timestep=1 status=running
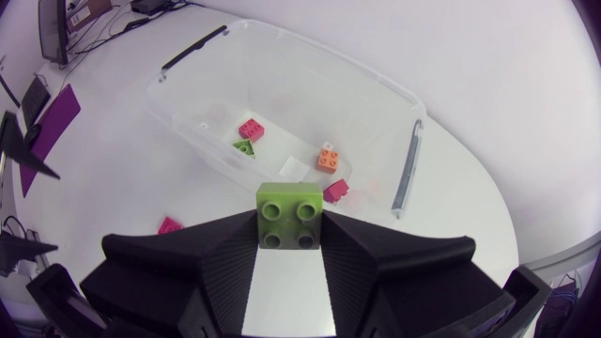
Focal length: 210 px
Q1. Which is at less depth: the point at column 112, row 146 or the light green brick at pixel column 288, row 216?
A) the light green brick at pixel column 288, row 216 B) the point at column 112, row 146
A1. A

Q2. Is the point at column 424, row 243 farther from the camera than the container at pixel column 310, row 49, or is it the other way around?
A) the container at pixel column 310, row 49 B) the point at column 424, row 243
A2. A

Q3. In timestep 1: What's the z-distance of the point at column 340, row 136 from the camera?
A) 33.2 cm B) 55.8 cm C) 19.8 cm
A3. A

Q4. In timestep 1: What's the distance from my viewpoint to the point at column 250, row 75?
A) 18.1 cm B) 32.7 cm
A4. B

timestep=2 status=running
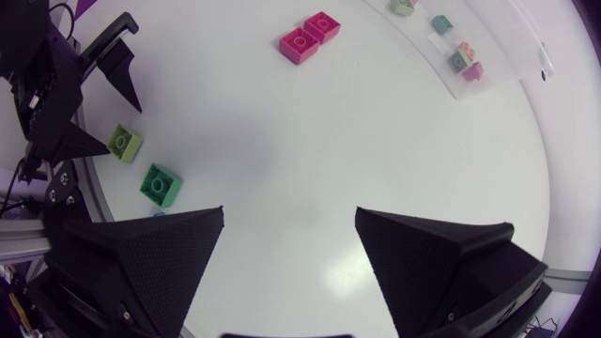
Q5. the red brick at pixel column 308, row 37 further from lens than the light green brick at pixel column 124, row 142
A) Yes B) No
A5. A

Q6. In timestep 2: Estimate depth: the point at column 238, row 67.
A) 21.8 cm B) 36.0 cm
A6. A

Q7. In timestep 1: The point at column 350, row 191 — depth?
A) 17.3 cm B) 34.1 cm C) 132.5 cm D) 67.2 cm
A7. B

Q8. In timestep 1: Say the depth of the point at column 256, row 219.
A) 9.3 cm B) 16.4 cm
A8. A

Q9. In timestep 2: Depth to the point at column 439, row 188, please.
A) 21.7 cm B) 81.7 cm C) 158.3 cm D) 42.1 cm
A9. A

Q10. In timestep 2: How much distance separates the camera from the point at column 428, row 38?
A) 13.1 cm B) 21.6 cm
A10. B

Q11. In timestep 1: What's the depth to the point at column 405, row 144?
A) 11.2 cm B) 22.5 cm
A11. B

